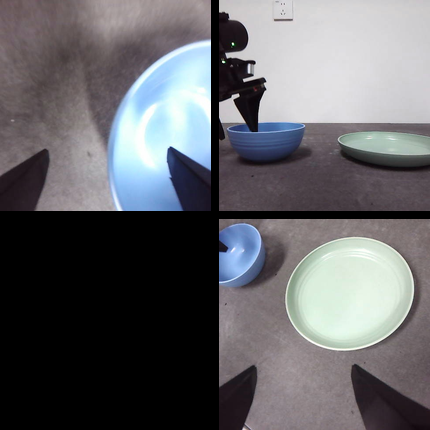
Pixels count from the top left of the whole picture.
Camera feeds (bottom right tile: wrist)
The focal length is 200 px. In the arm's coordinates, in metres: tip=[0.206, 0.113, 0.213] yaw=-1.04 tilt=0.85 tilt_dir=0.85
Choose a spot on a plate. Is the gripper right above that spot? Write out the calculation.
Plate: at (350, 291)
Where the gripper would land: (347, 395)
Offset right in the image ≈ 0.021 m
Offset up in the image ≈ 0.166 m
Image right, in the arm's axes = (cos(yaw), sin(yaw)) = (cos(-1.04), sin(-1.04)) = (0.506, -0.862)
Image up, in the arm's axes = (-sin(yaw), cos(yaw)) = (0.862, 0.506)
Move = offset right × image right + offset up × image up = 0.021 × (0.506, -0.862) + 0.166 × (0.862, 0.506) = (0.154, 0.066) m
Goal = tip + move = (0.206, 0.113) + (0.154, 0.066) = (0.360, 0.179) m
Length of the move = √(0.154² + 0.066²) = 0.168 m
Lined up (within 0.02 m)? 0.168 ≥ 0.02, so no
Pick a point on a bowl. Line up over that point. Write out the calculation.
Bowl: at (234, 256)
Where the gripper would land: (347, 395)
Offset right in the image ≈ -0.216 m
Offset up in the image ≈ 0.292 m
Image right, in the arm's axes = (cos(yaw), sin(yaw)) = (cos(-1.04), sin(-1.04)) = (0.506, -0.862)
Image up, in the arm's axes = (-sin(yaw), cos(yaw)) = (0.862, 0.506)
Move = offset right × image right + offset up × image up = -0.216 × (0.506, -0.862) + 0.292 × (0.862, 0.506) = (0.142, 0.334) m
Goal = tip + move = (0.206, 0.113) + (0.142, 0.334) = (0.348, 0.447) m
Length of the move = √(0.142² + 0.334²) = 0.363 m
Lined up before moving (within 0.02 m)? 0.363 ≥ 0.02, so no
